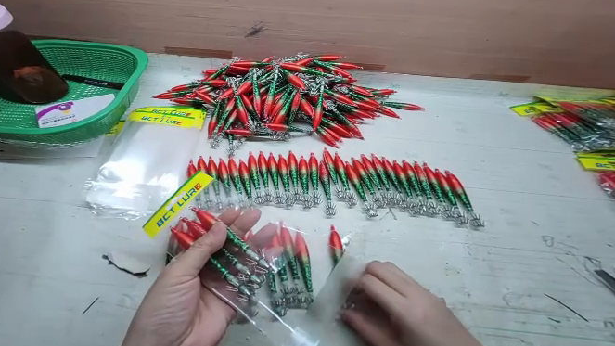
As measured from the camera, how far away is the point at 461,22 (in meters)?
0.421

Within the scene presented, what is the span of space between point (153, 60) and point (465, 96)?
1.985ft

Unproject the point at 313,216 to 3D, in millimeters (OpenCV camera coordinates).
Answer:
(4, 70, 405)

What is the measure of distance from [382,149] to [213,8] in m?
0.392

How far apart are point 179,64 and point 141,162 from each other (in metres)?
0.274

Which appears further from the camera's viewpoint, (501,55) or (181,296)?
(501,55)

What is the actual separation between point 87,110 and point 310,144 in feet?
1.192

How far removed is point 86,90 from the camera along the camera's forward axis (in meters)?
0.441

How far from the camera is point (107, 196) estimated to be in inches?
13.96

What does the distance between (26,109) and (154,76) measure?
0.752 ft

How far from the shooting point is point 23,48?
0.328 meters

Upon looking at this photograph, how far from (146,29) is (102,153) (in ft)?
0.917

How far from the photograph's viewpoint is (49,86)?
0.395m

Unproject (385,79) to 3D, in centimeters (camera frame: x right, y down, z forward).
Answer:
(15.0, -23.9, 56.3)

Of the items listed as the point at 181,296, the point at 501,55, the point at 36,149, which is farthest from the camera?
the point at 501,55

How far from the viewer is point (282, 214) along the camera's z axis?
0.399 meters

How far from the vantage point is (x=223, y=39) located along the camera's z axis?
42.2 centimetres

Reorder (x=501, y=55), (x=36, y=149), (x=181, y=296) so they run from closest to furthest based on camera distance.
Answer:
(x=181, y=296), (x=36, y=149), (x=501, y=55)

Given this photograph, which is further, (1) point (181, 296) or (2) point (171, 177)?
(2) point (171, 177)

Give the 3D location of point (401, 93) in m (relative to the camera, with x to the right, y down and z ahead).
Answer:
(0.175, -0.199, 0.560)

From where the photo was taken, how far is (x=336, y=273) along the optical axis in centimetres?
37.1

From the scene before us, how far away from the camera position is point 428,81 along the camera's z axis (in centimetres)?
58.3
